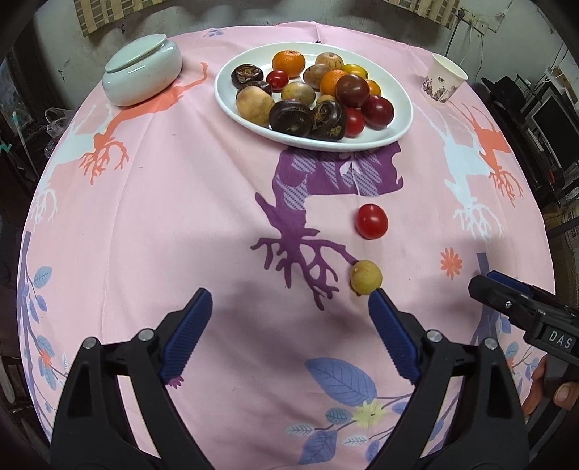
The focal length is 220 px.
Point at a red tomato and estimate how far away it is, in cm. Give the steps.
Location: (371, 217)
Endpoints: (365, 204), (376, 238)
Span in the image = √((376 - 365)² + (238 - 204)²) = 36 px
Actual span ≈ 3.0 cm
Distance = focal length × actual span / span in the image = 220 × 3.0 / 36 = 18.3 cm
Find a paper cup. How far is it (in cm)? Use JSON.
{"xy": [445, 77], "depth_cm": 22.7}
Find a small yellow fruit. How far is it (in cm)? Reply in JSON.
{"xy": [364, 274], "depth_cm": 16.0}
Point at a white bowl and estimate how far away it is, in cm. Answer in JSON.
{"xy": [147, 64], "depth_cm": 19.6}
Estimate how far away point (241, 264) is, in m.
0.18
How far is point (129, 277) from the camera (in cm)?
16.1
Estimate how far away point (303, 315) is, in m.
0.17
